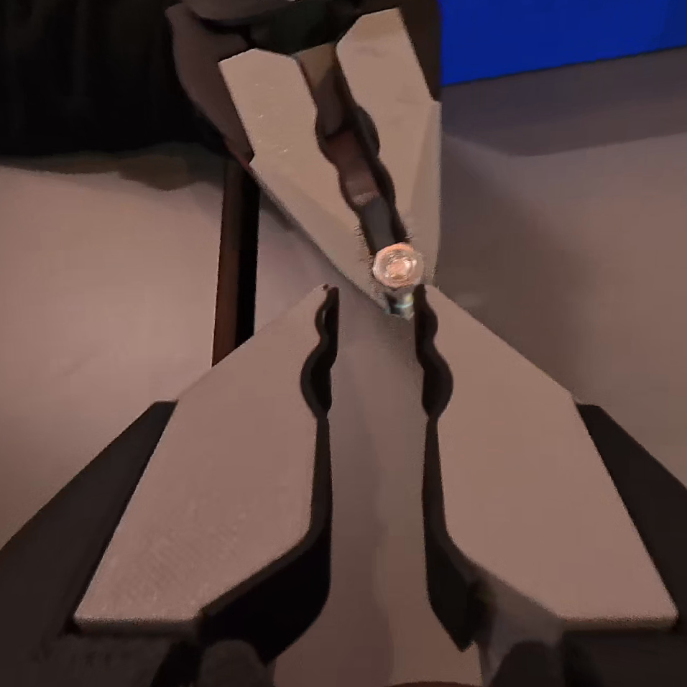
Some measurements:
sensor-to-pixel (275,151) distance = 185 millimeters
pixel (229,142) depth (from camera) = 191 millimeters
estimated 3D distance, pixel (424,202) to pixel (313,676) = 189 millimeters
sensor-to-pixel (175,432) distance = 90 millimeters
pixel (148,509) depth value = 77 millimeters
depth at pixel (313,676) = 233 millimeters
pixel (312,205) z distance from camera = 178 millimeters
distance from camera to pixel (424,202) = 176 millimeters
